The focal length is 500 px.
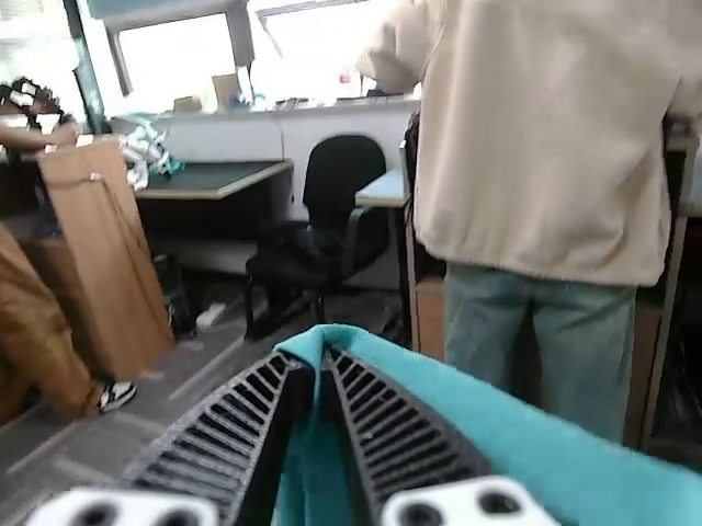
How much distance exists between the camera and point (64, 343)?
179.3 centimetres

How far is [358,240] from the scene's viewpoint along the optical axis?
6.035ft

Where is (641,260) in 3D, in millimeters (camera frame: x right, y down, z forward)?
(434, 4, 720)

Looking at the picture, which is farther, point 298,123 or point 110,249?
point 298,123

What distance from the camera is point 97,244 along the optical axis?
6.141 ft

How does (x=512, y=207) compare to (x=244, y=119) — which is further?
(x=244, y=119)

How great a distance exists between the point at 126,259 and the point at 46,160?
1.605 feet

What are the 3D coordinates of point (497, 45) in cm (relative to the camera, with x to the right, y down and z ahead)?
(21.4, -28.7, 67.7)

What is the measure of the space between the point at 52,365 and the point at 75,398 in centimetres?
17.0

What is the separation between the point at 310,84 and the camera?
7.376 ft

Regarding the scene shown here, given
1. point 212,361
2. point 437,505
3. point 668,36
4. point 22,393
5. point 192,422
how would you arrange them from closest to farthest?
1. point 437,505
2. point 192,422
3. point 668,36
4. point 22,393
5. point 212,361

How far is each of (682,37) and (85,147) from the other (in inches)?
70.08

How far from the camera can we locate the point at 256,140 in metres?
2.361

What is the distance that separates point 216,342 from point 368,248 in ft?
2.948

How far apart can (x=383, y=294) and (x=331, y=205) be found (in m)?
0.556

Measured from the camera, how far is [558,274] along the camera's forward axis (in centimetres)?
76.1

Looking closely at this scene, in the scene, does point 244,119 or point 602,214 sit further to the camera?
point 244,119

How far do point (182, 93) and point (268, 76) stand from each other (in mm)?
532

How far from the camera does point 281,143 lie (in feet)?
7.578

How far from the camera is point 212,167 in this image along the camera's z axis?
92.66 inches

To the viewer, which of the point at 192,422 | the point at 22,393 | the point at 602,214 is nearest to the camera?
the point at 192,422

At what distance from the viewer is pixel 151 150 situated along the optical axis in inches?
91.51

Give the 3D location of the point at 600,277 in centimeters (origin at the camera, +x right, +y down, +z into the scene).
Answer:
(38.8, 3.0, 74.3)
